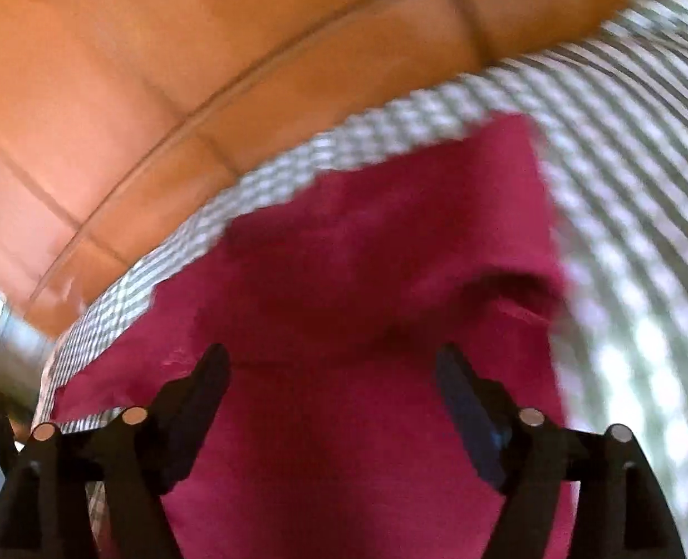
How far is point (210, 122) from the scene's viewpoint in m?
0.43

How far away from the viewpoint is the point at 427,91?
32.6cm

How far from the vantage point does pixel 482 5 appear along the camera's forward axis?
0.968 ft

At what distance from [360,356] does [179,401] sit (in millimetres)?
157

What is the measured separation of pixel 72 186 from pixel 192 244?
31.9 cm

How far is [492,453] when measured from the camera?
7.3cm

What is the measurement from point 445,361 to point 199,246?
1.382ft

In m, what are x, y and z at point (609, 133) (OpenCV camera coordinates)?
(0.211, -0.110, 0.193)

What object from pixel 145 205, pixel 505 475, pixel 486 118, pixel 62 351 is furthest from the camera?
pixel 62 351

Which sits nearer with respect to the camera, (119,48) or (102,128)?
(119,48)

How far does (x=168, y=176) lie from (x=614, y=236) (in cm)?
59.3

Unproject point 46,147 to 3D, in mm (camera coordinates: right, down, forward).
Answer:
(-535, -229, 411)

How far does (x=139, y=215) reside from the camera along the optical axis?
1.847 ft

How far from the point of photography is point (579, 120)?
0.21 metres

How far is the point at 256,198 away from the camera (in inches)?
16.31

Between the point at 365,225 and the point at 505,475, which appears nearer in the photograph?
the point at 505,475

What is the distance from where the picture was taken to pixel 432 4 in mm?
303

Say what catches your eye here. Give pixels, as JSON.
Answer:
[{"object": "checked cloth", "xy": [635, 222]}]
